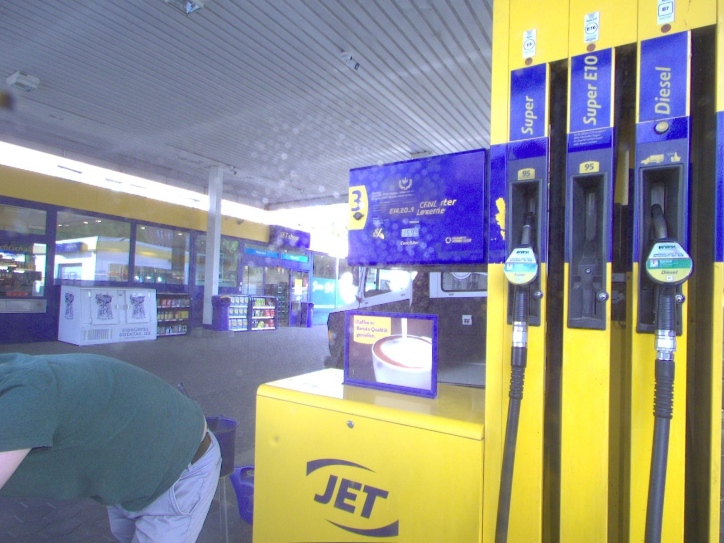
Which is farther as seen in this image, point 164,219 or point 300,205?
point 300,205

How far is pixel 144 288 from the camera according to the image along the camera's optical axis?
1042cm

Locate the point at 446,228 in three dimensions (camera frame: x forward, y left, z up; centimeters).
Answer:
(128, -24, 12)

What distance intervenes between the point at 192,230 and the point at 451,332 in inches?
375

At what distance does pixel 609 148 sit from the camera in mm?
1291

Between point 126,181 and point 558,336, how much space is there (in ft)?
174

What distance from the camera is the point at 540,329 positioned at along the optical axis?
4964 millimetres

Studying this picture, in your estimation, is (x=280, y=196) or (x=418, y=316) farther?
(x=280, y=196)

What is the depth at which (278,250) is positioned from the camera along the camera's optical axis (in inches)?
621

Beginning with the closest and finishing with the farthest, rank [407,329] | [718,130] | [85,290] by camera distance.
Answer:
[718,130]
[407,329]
[85,290]

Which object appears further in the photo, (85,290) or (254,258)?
(254,258)

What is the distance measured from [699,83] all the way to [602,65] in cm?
29

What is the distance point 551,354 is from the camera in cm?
491

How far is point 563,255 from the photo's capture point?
1276mm

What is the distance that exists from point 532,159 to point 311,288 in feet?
53.9

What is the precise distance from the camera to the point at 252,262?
14.7 meters

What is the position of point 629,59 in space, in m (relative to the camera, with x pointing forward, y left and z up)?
(1.07, -0.61, 0.47)

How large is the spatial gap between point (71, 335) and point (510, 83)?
1052cm

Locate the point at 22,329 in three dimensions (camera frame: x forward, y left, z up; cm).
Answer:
(892, 709, -115)

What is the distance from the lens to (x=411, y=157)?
1.40 metres

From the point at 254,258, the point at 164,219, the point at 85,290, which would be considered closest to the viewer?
the point at 85,290

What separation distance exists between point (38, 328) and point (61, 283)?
1.04 meters

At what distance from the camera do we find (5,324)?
28.4ft
